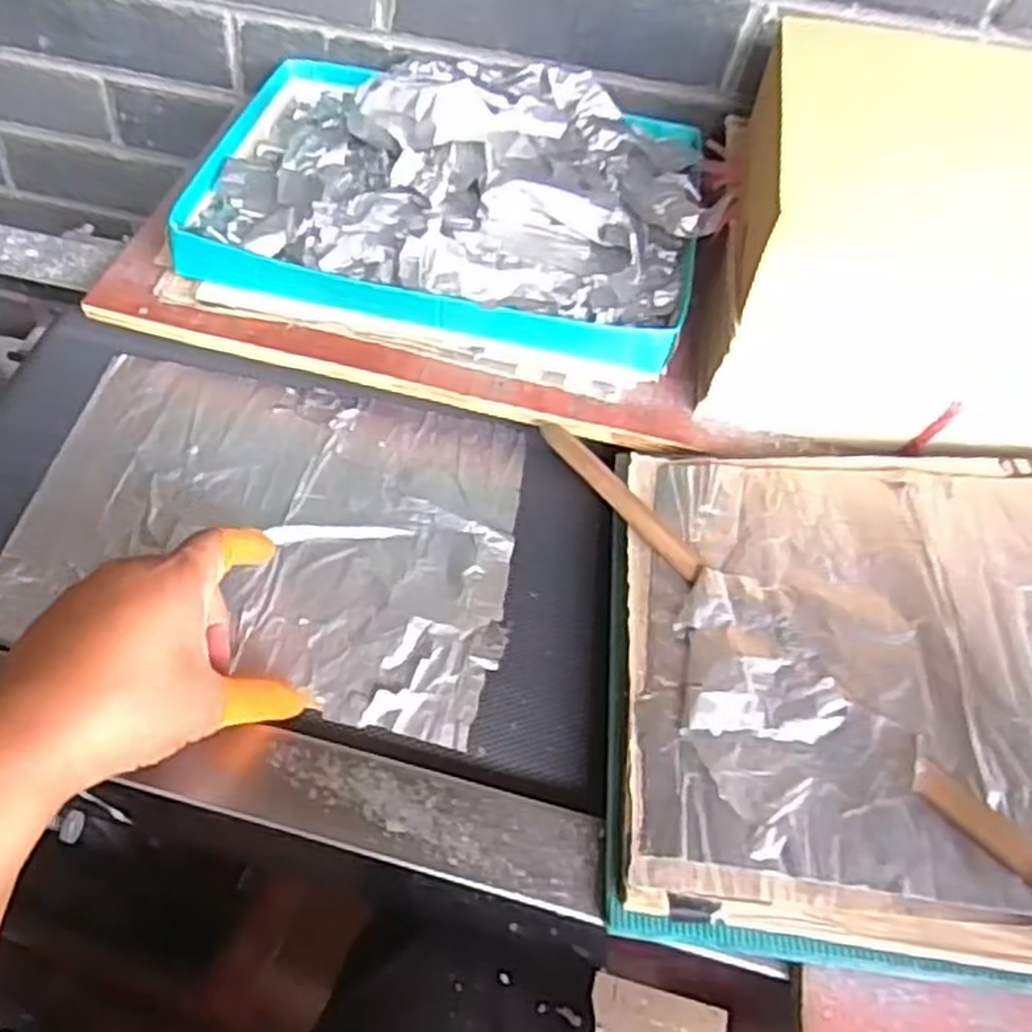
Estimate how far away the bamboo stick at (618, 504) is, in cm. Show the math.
Edge pixels: (543, 423), (698, 576)
Real span ≈ 10.7 cm
Apparent span = sqrt((698 - 543)^2 + (576 - 423)^2) = 218 px
Focal length ≈ 880 px
Distance from the camera = focal length * real span / apparent span = 880 * 10.7 / 218 = 43.2 cm
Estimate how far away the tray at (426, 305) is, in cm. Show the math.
Edge pixels: (181, 188), (689, 295)
Real span ≈ 31.7 cm
Apparent span = sqrt((689 - 181)^2 + (295 - 188)^2) = 519 px
Distance from the camera = focal length * real span / apparent span = 880 * 31.7 / 519 = 53.7 cm
